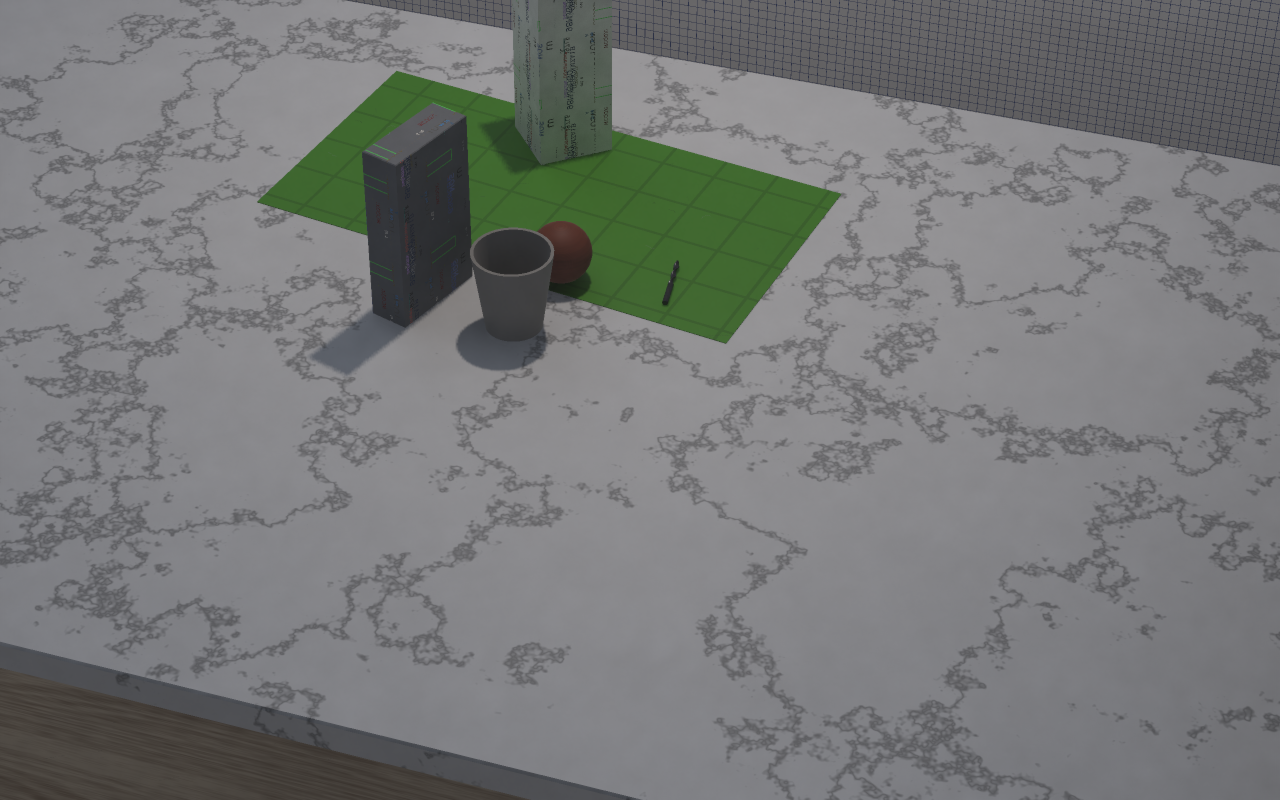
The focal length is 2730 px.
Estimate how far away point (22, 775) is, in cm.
301.3
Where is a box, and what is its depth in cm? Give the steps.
Pixel: (418, 213)
Endpoints: (413, 116), (421, 314)
Span in the image = sqrt((421 - 413)^2 + (314 - 116)^2) = 198 px
True span ≈ 18.2 cm
Depth = focal length * true span / span in the image = 2730 * 18.2 / 198 = 250.9 cm
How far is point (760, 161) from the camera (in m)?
2.637
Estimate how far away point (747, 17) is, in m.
2.940
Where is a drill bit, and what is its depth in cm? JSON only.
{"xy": [670, 284], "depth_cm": 246.8}
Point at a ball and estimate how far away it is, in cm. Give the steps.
Pixel: (568, 250)
Endpoints: (560, 221), (575, 279)
Span in the image = sqrt((575 - 560)^2 + (279 - 221)^2) = 60 px
True span ≈ 5.4 cm
Depth = focal length * true span / span in the image = 2730 * 5.4 / 60 = 245.7 cm
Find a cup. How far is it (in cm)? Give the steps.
Pixel: (512, 281)
Endpoints: (512, 228), (512, 341)
Span in the image = 341 - 228 = 113 px
True span ≈ 10.0 cm
Depth = focal length * true span / span in the image = 2730 * 10.0 / 113 = 241.6 cm
